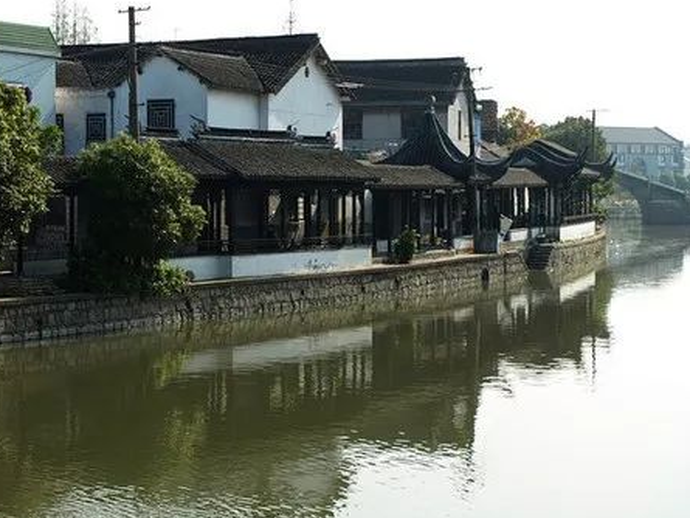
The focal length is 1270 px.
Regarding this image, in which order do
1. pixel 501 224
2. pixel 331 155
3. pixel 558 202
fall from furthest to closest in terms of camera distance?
1. pixel 558 202
2. pixel 501 224
3. pixel 331 155

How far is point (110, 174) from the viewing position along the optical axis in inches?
1249

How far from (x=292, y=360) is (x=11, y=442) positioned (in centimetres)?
984

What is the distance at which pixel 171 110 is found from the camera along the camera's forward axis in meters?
45.7

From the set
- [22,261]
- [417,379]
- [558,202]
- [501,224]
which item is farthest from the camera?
[558,202]

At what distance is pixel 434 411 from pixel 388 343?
30.7 feet

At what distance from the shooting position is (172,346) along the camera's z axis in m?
30.8

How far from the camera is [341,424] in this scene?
22612 mm

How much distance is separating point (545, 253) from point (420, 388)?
31098 millimetres

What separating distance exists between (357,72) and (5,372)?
4861 centimetres

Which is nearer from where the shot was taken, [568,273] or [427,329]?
[427,329]

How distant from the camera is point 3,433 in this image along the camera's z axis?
2140 centimetres

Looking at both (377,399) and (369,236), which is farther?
(369,236)

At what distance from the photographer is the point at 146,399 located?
24.5m

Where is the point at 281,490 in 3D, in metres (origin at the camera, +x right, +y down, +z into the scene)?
(-0.89, 3.24, 17.87)

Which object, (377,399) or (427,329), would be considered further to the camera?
(427,329)

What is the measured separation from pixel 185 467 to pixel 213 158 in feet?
65.6

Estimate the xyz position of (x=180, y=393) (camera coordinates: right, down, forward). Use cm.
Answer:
(-326, 266, 2529)

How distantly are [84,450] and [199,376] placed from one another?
7.12 metres

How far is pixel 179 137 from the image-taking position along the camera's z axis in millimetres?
43187

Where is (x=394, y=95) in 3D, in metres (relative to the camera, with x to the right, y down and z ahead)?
(2.73, -9.00, 69.99)

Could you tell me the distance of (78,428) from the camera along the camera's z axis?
2184cm

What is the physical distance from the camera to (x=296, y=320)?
36844mm
